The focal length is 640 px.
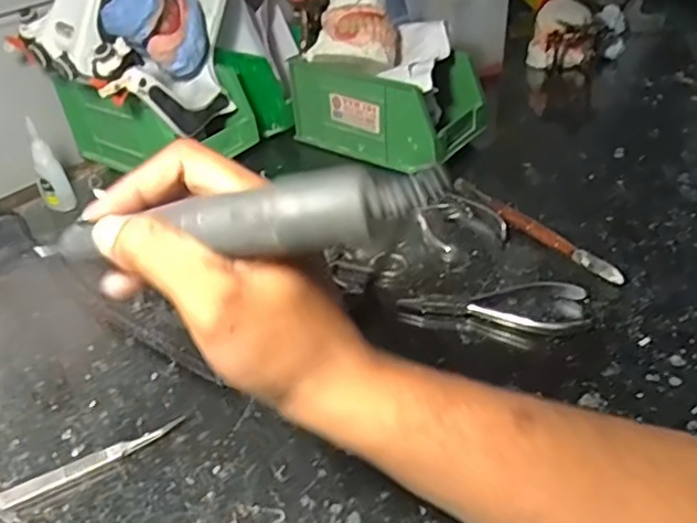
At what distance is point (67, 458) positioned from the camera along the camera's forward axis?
1.213 feet

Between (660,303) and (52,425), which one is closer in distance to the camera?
(52,425)

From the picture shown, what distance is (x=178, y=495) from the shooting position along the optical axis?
34.4 cm

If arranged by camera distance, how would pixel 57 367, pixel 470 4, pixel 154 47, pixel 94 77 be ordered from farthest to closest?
pixel 470 4 → pixel 154 47 → pixel 94 77 → pixel 57 367

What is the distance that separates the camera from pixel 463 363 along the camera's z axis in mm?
412

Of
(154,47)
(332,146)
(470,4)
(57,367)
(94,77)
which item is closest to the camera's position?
(57,367)

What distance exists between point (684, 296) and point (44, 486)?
42.1 cm

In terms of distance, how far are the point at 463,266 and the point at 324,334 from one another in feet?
0.829

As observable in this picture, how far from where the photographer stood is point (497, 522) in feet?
0.849

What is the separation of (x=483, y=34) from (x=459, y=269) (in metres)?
0.397

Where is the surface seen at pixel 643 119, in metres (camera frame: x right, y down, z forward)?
(0.333, -0.160, 0.728)

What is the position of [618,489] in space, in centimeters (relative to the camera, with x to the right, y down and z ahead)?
(10.2, 8.6, 24.4)

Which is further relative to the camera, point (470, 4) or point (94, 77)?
point (470, 4)

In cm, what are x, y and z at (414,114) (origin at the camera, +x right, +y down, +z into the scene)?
(5.8, -13.0, 57.0)

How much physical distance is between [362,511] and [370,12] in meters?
0.442

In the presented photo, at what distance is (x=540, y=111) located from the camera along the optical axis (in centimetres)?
83.6

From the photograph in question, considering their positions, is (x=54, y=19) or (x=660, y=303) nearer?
(x=660, y=303)

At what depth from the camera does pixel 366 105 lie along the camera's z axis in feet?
1.989

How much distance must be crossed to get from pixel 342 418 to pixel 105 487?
168 millimetres

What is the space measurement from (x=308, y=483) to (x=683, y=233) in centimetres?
35.4

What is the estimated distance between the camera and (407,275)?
1.577ft

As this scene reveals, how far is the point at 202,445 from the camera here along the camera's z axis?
14.58 inches

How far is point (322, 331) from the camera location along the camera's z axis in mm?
260
